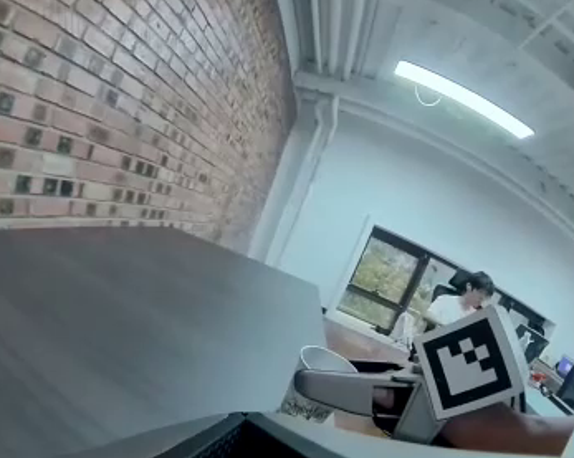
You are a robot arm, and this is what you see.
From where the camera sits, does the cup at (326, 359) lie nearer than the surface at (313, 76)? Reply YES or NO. YES.
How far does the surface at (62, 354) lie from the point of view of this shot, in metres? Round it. Approx. 0.18 metres.
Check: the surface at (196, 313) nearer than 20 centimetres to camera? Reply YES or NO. NO.
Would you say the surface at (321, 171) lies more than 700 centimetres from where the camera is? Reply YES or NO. NO.
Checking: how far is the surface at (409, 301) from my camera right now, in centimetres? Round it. Approx. 328 centimetres.
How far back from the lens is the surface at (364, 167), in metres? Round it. Approx. 3.06 metres.
